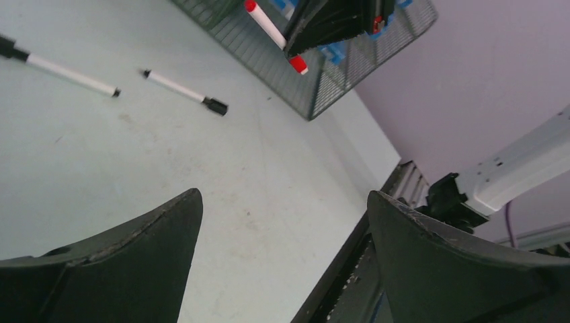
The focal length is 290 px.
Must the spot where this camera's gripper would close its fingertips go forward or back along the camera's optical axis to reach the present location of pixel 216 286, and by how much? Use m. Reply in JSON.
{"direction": "forward", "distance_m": 0.118}

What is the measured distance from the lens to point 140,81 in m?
0.318

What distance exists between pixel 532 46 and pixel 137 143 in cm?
75.3

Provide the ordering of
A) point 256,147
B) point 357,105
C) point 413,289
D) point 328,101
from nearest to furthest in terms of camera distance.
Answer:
point 413,289
point 256,147
point 328,101
point 357,105

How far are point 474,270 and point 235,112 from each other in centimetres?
36.8

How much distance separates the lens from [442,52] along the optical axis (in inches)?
26.32

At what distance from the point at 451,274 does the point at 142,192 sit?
0.842 feet

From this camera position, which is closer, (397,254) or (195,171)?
(397,254)

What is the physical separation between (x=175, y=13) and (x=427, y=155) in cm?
67.0

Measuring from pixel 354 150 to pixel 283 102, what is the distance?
0.192 metres

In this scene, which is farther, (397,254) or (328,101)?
(328,101)

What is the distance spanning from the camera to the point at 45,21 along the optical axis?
275 mm

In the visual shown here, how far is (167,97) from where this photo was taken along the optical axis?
334 mm

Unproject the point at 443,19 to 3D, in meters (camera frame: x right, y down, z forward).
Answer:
(0.355, -0.323, 0.645)

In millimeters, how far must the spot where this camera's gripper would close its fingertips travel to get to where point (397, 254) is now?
62

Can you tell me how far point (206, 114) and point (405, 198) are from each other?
1.610 ft

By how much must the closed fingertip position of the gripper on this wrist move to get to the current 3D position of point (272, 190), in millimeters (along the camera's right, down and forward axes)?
(-17, 18, 228)

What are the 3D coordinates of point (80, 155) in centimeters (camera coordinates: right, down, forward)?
(-17.4, -0.6, 24.2)

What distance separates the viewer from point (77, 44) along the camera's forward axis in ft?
0.945

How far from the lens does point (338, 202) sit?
18.33 inches

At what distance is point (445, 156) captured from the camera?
0.744 metres

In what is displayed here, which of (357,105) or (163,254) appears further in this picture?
(357,105)

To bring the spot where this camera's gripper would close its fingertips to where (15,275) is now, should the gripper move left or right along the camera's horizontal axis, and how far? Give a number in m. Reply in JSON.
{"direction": "left", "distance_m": 0.044}

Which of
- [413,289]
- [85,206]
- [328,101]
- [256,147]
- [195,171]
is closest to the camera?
[413,289]

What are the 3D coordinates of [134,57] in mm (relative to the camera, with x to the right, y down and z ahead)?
(-174, -120, 327)

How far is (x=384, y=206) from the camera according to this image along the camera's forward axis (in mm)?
124

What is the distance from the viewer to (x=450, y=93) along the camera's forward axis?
69.0 centimetres
